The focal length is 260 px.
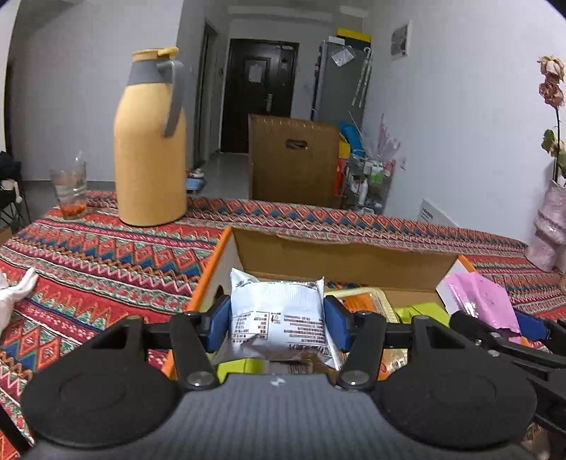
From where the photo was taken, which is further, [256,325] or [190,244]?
[190,244]

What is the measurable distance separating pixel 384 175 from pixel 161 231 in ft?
5.904

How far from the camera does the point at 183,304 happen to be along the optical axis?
278 mm

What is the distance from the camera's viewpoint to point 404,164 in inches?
65.46

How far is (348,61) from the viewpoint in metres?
2.311

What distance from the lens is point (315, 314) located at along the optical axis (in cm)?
12.7

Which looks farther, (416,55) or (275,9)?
(275,9)

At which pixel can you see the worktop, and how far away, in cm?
[106, 248], 34.6 cm

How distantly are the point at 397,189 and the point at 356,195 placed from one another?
327 mm

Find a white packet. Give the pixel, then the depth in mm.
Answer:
[278, 311], 124 mm

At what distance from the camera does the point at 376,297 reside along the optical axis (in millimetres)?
285

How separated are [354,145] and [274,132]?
1.638 meters

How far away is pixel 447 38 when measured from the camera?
96.5 centimetres

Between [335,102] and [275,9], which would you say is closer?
[335,102]

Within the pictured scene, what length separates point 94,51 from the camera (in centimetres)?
174.2

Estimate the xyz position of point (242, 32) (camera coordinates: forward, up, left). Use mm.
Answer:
(3423, 3412, 616)

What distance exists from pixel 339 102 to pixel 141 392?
298.3cm

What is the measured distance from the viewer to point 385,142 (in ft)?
6.533

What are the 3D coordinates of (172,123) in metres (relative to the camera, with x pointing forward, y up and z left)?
(0.352, 0.172, 0.162)
